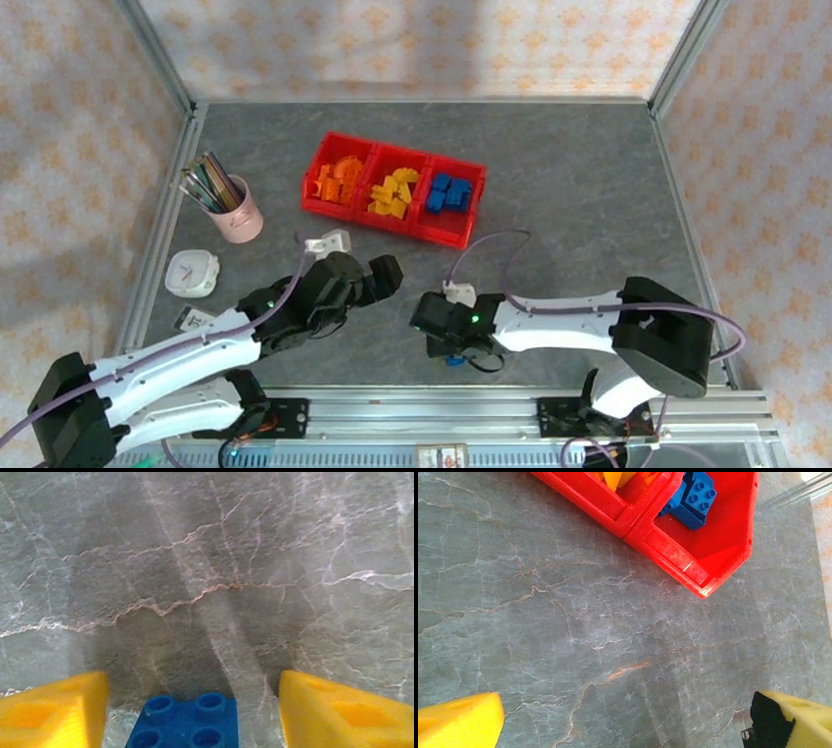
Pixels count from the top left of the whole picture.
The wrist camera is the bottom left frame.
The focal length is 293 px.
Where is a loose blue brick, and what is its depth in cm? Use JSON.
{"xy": [186, 728], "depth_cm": 8.5}
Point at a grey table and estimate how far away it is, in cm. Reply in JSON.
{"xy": [198, 534], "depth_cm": 8.8}
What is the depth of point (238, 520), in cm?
8.6
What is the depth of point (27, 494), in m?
0.092
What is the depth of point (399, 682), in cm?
8.8
